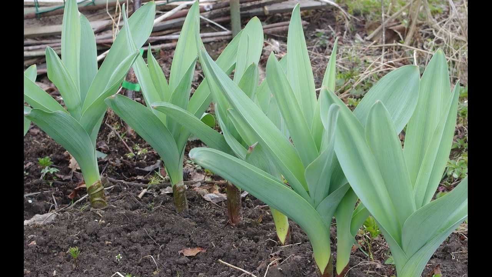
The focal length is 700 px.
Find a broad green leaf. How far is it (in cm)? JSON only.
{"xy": [258, 125], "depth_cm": 106.6}
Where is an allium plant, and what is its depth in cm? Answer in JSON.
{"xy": [306, 143], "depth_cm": 106.4}
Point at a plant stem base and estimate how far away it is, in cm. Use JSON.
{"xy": [233, 203], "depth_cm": 132.7}
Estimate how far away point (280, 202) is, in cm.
104.8
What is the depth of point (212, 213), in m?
1.389
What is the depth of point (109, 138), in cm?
175.1
